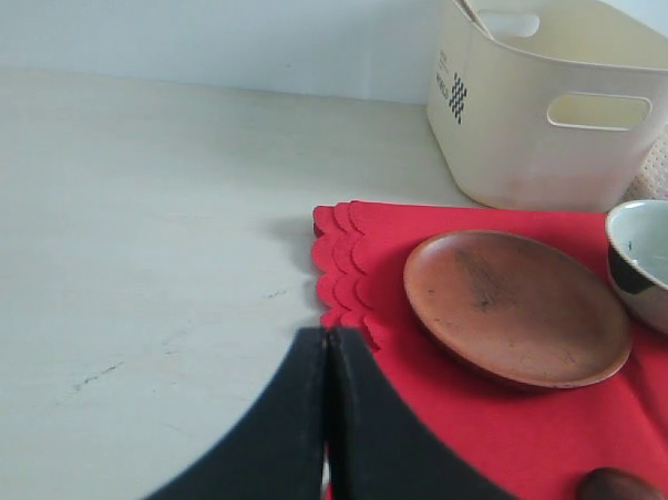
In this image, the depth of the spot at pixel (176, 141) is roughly 52.6 cm.
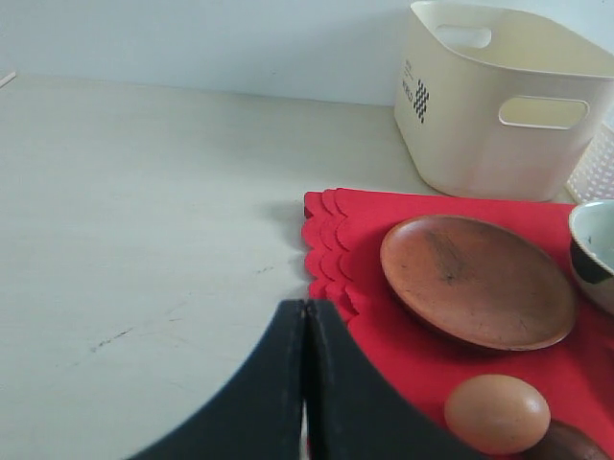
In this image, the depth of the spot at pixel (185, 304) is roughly 34.3 cm.
